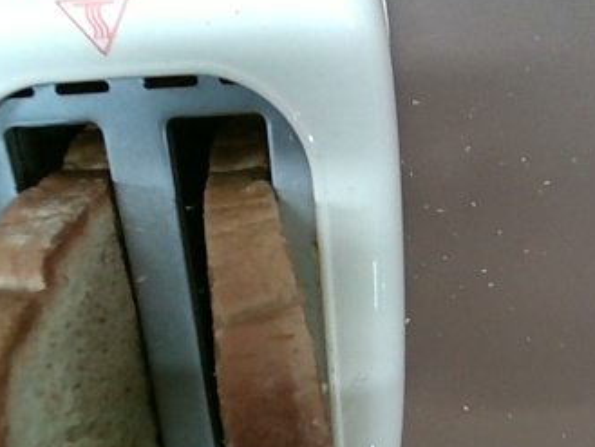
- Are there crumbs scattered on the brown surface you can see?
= Yes, small pale crumbs are scattered on the brown surface.
- The toaster near (348, 127) is how far from the camera? In inches, please. Just the number.
= 6.6
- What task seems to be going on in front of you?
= Someone seems to be making toast, or getting ready to.
- what depth is the bread slices near (275, 362) at
In inches, please. Just the number.
= 5.0
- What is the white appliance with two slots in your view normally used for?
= It is normally used for browning slices of bread with heat.
